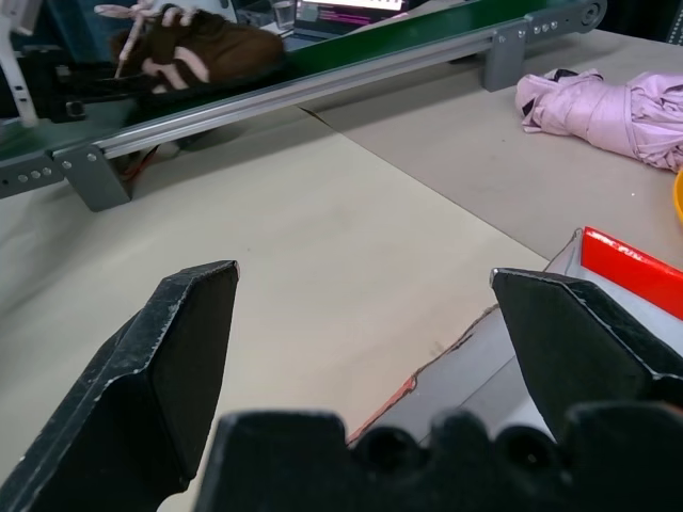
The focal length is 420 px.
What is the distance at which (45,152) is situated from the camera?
1.186 feet

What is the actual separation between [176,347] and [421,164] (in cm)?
37.0

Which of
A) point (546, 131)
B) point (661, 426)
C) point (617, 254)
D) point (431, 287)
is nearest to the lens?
point (661, 426)

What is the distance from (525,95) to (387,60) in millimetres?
138

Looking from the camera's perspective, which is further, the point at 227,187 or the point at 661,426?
the point at 227,187

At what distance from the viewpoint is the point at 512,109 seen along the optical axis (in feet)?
1.49

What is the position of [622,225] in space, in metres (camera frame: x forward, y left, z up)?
(0.313, -0.213, 0.021)

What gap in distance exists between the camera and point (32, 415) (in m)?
0.27

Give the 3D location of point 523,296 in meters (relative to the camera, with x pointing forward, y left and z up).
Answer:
(0.091, -0.040, -0.009)

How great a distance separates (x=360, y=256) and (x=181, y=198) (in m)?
0.21

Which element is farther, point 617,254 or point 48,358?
point 48,358

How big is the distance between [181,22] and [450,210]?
290 millimetres

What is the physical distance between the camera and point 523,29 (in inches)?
17.14

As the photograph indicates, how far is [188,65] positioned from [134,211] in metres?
0.15

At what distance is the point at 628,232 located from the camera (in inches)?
12.11

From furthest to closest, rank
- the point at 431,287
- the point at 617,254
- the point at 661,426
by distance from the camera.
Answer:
the point at 431,287
the point at 617,254
the point at 661,426

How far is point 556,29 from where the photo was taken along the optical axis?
452mm

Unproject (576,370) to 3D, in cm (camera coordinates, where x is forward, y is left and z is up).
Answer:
(7.3, -4.2, -2.0)

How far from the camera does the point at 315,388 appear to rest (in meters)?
0.26

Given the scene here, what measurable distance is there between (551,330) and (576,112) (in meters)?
0.37

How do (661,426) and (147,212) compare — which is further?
(147,212)

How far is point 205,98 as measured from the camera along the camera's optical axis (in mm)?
399

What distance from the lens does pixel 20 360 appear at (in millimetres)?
306
